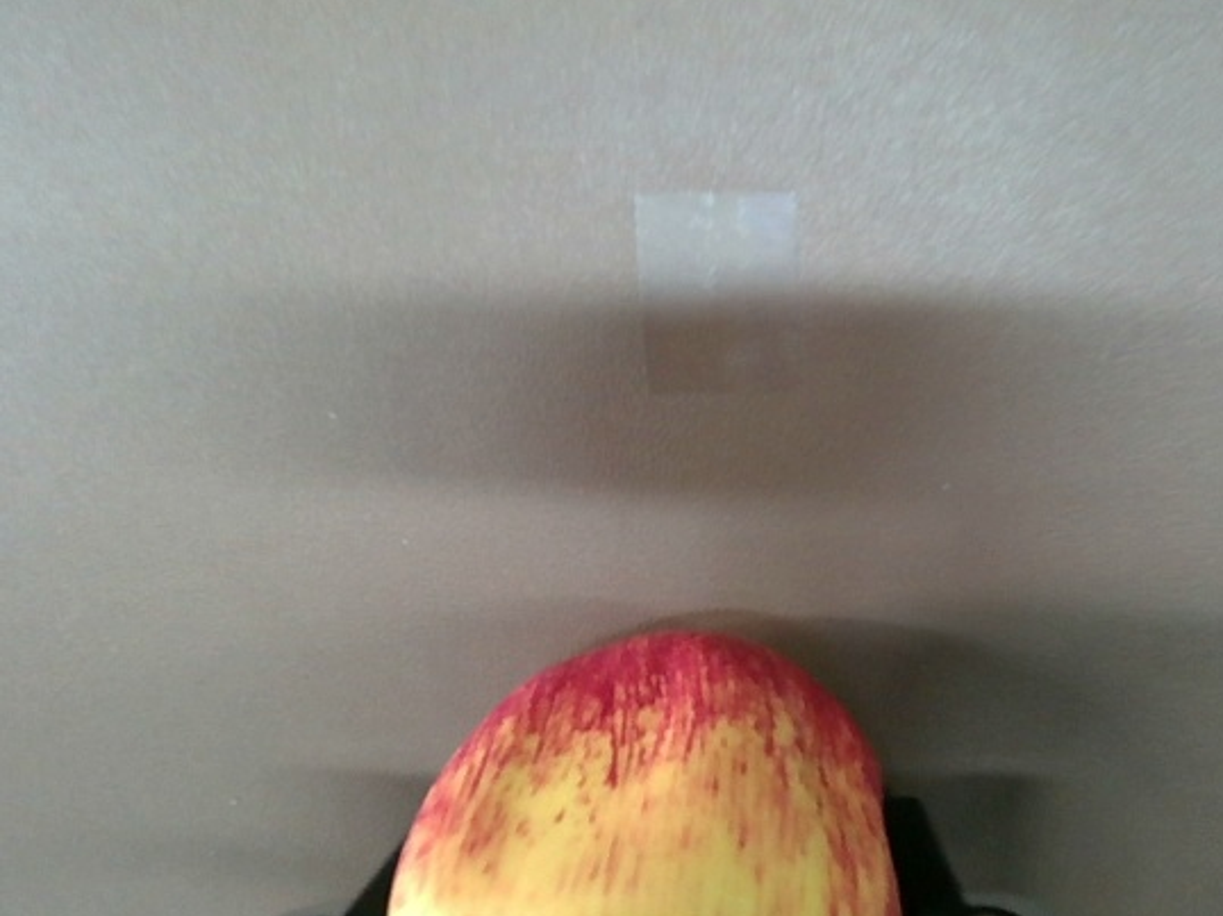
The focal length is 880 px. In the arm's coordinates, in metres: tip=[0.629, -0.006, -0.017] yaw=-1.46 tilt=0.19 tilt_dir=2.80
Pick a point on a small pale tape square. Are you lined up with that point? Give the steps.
Small pale tape square: pixel (714, 289)
Going straight down, the gripper lands at: (679, 836)
Error right in the image ≈ 0.010 m
Error up in the image ≈ 0.099 m
Image right, in the arm's axes = (cos(yaw), sin(yaw)) = (cos(-1.46), sin(-1.46)) = (0.111, -0.994)
Image up, in the arm's axes = (-sin(yaw), cos(yaw)) = (0.994, 0.111)
Move = error right × image right + error up × image up = 0.010 × (0.111, -0.994) + 0.099 × (0.994, 0.111) = (0.100, 0.001) m
New position = tip + move = (0.629, -0.006) + (0.100, 0.001) = (0.729, -0.005) m
Distance to move = √(0.100² + 0.001²) = 0.100 m
Lined up (within 0.02 m)? 0.100 ≥ 0.02, so no
